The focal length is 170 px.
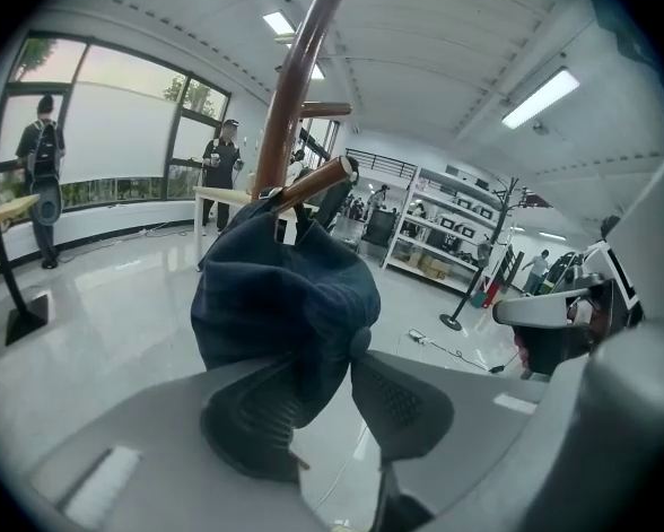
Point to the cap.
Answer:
[282,299]

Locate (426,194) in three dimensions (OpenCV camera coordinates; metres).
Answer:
(1.502, -1.135, 2.435)

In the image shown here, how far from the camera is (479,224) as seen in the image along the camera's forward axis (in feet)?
8.218

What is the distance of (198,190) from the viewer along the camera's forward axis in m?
1.055

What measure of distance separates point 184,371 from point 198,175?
3.328 metres

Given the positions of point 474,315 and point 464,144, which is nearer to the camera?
point 474,315

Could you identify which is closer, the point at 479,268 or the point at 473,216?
the point at 479,268

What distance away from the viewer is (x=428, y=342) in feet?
4.257

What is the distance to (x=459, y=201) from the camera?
7.947 ft

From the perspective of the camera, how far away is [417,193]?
2.524 m

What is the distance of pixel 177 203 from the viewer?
6.784 ft

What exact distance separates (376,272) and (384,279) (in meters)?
0.226

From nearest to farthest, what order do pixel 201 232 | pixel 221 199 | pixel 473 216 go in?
pixel 221 199 < pixel 201 232 < pixel 473 216

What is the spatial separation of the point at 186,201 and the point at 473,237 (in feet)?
16.351

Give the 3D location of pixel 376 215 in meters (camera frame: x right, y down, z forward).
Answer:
(0.835, -0.952, 3.085)

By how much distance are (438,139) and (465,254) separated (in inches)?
89.66

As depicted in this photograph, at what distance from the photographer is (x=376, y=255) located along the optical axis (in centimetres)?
341.5

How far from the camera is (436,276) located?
2644 millimetres
